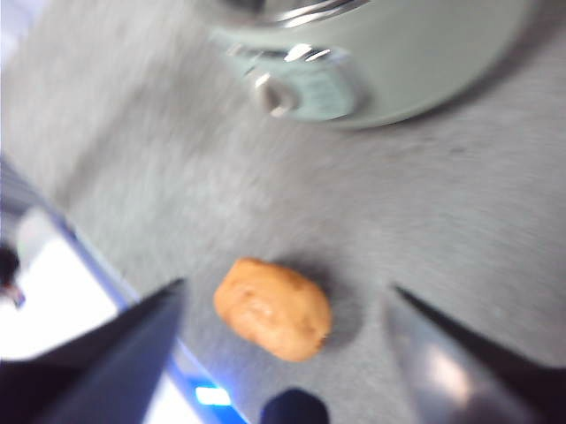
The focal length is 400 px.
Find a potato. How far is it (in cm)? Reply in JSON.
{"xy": [273, 308], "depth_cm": 26.8}
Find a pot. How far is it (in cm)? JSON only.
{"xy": [390, 63], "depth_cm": 24.4}
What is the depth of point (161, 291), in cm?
11.7
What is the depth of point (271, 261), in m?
0.335
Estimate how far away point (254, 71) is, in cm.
27.2
